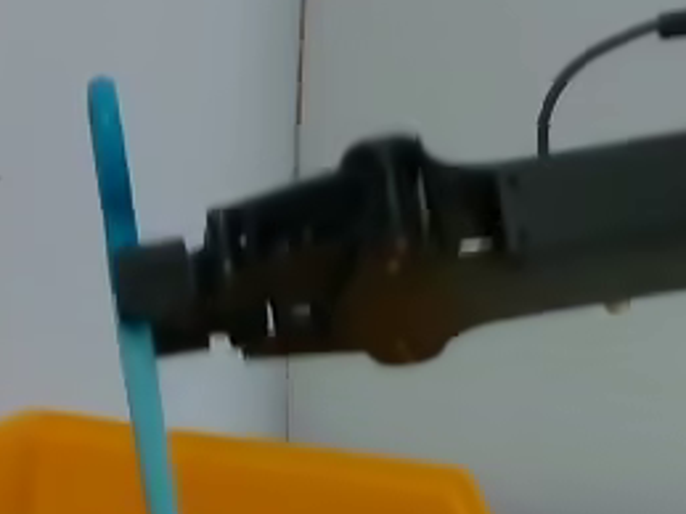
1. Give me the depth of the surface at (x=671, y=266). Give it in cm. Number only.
39.5
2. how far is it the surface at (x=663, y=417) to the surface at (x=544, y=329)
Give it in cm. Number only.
8.1
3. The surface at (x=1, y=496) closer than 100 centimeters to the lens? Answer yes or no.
Yes
